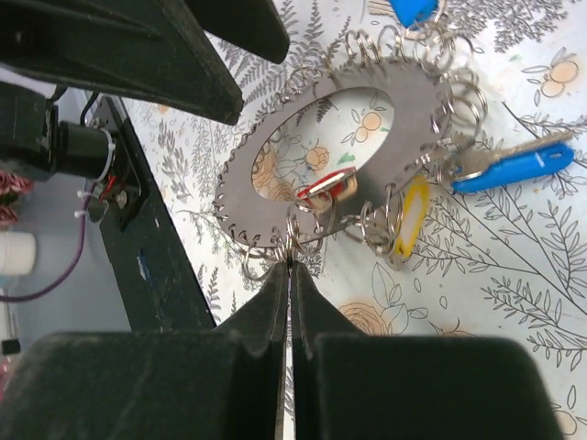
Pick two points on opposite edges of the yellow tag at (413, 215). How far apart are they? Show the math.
Actual size ≈ 4.5 cm
Edge pixels: (403, 256), (423, 176)
Apparent size = √((423 - 403)² + (256 - 176)²) = 82 px
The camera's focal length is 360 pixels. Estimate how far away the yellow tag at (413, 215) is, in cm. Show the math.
Distance = focal length · actual size / apparent size = 360 · 4.5 / 82 = 19.8 cm
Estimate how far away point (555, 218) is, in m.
0.155
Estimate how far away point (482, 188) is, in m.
0.166
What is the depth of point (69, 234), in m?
0.542
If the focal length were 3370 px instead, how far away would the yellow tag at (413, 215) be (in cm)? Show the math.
Distance = focal length · actual size / apparent size = 3370 · 4.5 / 82 = 184.9 cm
